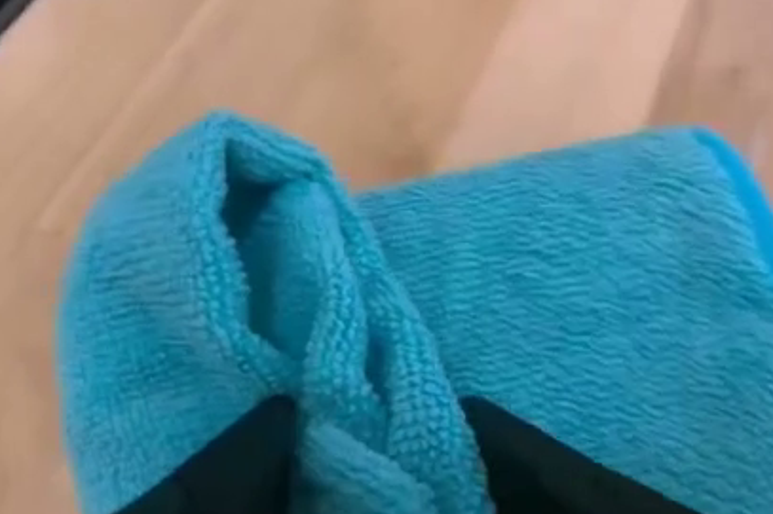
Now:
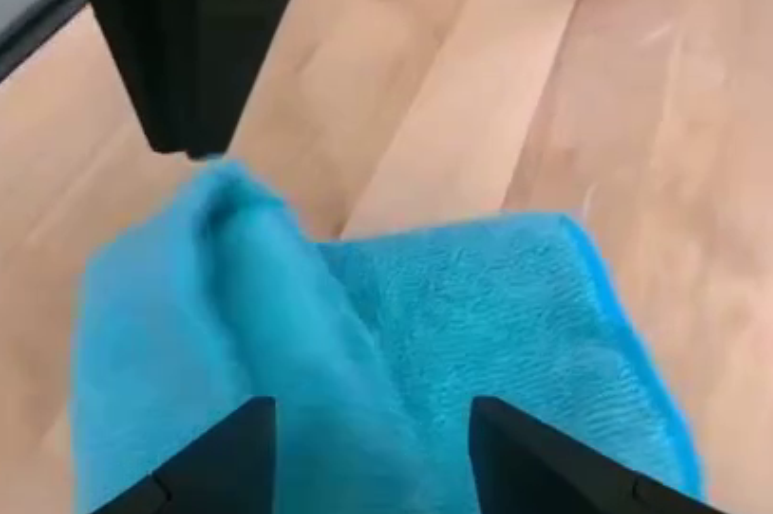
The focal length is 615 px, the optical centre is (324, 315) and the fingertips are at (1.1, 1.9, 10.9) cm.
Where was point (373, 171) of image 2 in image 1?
[460, 112]
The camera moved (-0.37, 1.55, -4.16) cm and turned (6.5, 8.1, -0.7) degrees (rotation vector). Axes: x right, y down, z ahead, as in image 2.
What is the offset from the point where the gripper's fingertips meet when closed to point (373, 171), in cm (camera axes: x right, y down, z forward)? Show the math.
Same point in image 1: (460, 112)
Lens distortion: small
Without the rotation = (460, 112) rotated by (-6.5, -8.1, 0.7) degrees = (370, 191)
Disparity in y = 191 - 171 = 20 px
Pixels from centre = 191 - 315 = -124 px
Depth = (focal length * move down - pixels from centre * move ahead) / disparity = (615 * 1.55 - (-124) * (-4.16)) / 20 = (953.25 - 515.84) / 20 = 437.41 / 20 = 21.9 cm
Right of the camera = (x - centre x) * depth / focal length = (373 - 324) * 21.9 / 615 = 1.7 cm
Down from the camera = (y - centre y) * depth / focal length = (171 - 315) * 21.9 / 615 = -5.1 cm
Offset = (right, down, depth) - fingertips = (1.7, -5.1, 21.9) - (1.1, 1.9, 10.9) = (0.6, -7.0, 11.0) cm
Would the fingertips close on that exact spot? no
